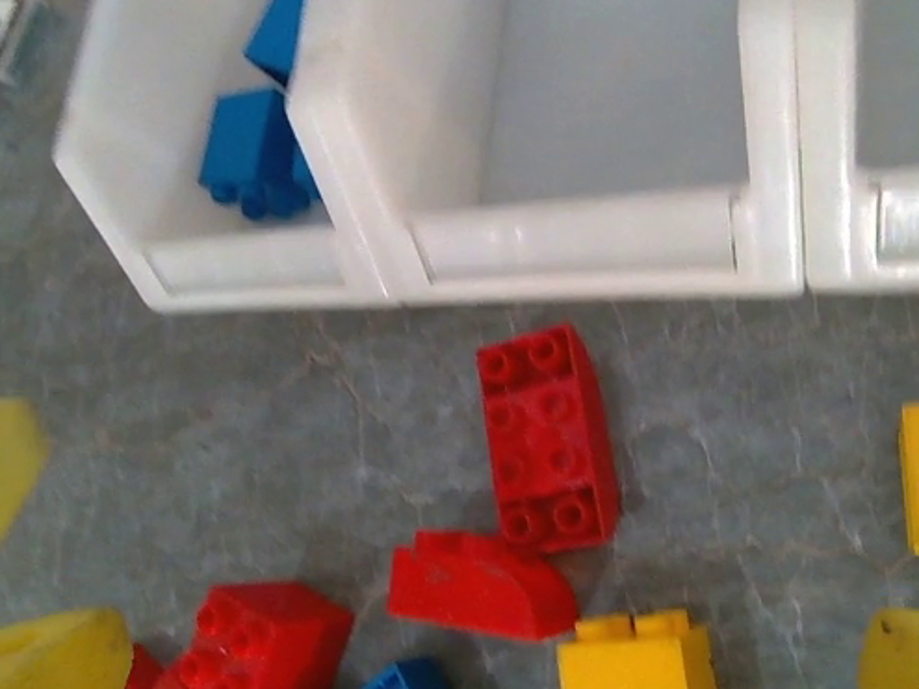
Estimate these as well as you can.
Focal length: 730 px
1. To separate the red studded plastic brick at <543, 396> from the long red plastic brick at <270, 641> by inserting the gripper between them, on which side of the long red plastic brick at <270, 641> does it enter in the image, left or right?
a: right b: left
a
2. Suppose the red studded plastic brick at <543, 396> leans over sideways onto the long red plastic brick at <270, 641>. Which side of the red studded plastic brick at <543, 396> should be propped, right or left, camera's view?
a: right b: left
b
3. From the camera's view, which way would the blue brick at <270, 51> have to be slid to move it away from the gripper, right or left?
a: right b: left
b
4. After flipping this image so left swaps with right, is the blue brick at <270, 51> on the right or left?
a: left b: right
b
